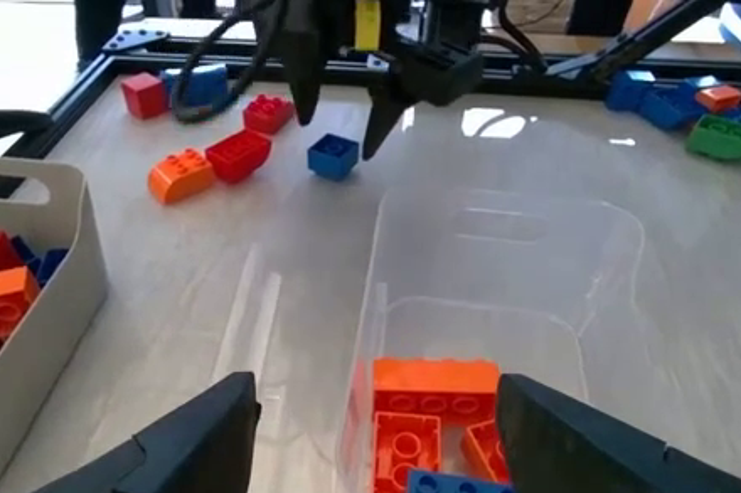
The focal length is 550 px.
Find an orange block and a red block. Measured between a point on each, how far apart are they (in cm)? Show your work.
Orange block: pixel (181, 175), depth ≈ 43.1 cm
Red block: pixel (236, 157), depth ≈ 44.7 cm
Difference across the image ≈ 4.6 cm
Depth difference = 44.7 − 43.1 = 1.6 cm
Straight-line distance = √(difference across the image² + depth difference²) = √(4.6² + 1.6²) = 4.9 cm
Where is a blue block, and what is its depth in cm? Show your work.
Pixel: (334, 152)
Edge pixels: (310, 150), (354, 164)
Size in pixels = √((354 − 310)² + (164 − 150)²) = 46 px
Real size ≈ 3.8 cm
Distance from the camera = focal length × real size ÷ size in pixels = 550 × 3.8 ÷ 46 = 45.4 cm
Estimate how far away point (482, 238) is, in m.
0.32
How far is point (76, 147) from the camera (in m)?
0.50
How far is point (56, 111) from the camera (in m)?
0.52
